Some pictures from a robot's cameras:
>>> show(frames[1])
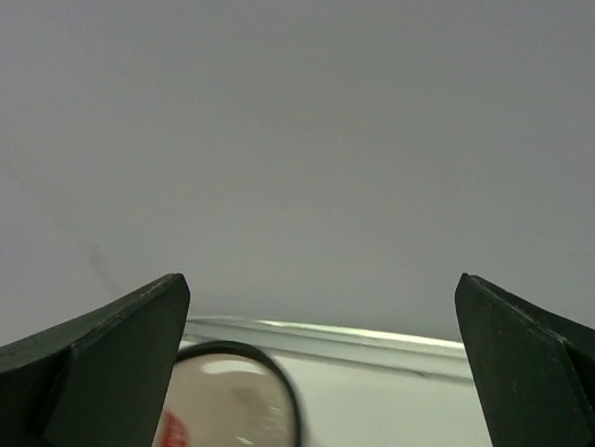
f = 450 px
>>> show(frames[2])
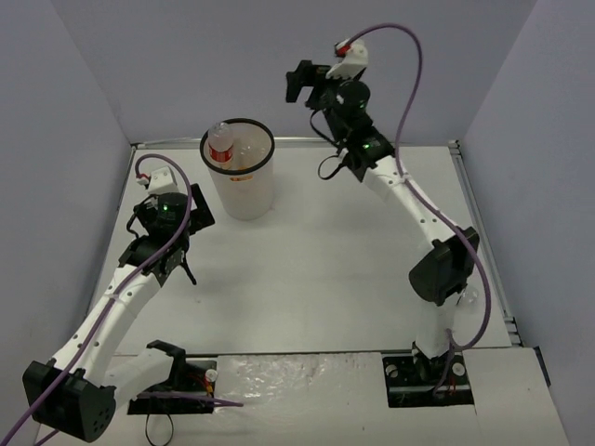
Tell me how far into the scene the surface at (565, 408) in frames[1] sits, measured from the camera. 7.7 cm
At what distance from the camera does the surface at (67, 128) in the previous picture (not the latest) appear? 55.8 cm
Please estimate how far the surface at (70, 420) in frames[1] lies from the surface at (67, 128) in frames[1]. 55.1 cm
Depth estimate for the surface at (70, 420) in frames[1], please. 8.6 cm
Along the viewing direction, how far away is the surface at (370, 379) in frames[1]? 58.9 cm
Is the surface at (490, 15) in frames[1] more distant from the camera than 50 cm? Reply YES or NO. NO
